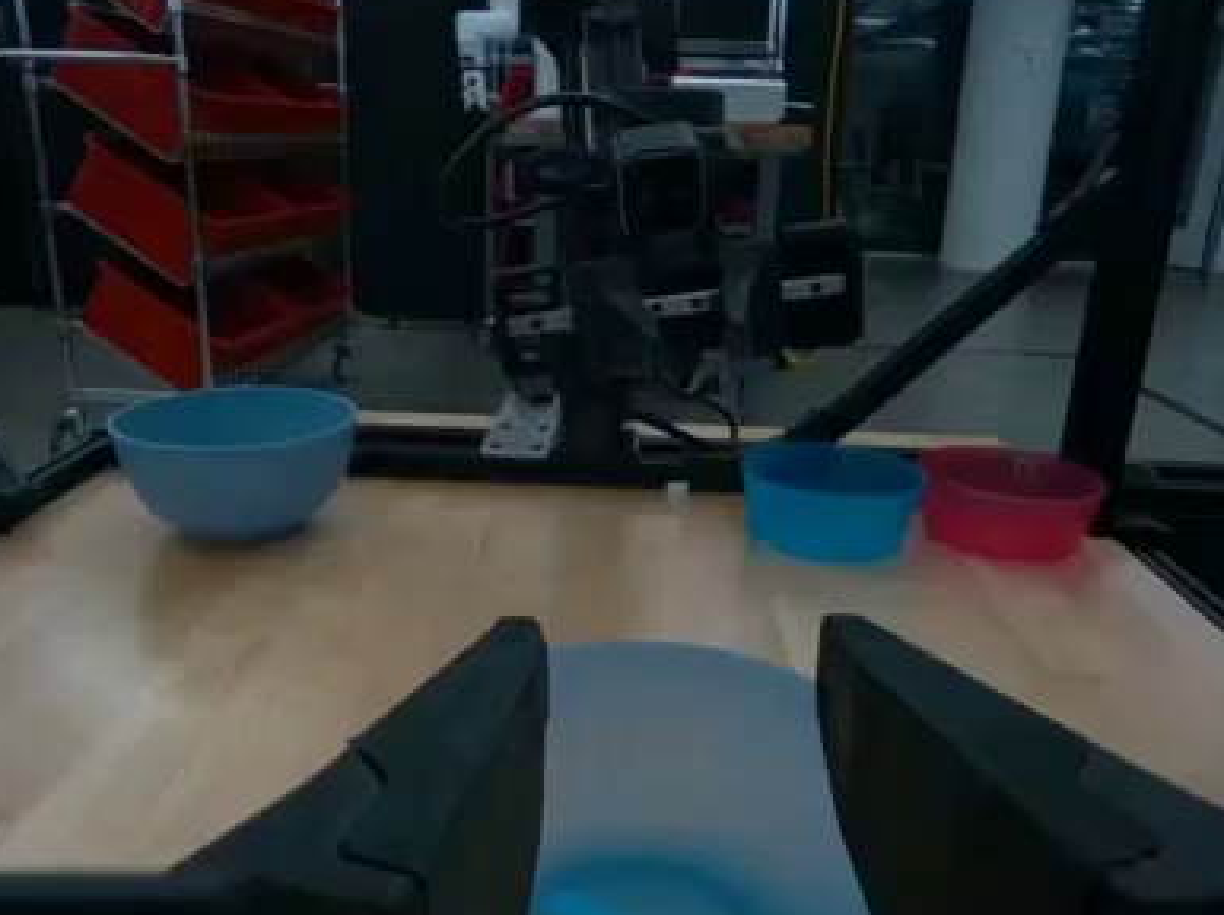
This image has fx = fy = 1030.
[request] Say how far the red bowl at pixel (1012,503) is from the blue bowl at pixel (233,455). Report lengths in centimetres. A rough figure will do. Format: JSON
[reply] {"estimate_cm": 47}
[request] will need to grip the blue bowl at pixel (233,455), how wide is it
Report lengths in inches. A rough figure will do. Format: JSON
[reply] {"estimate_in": 5}
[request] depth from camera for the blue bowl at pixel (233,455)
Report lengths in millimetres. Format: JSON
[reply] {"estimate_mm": 594}
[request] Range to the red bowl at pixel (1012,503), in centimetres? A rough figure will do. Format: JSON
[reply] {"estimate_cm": 64}
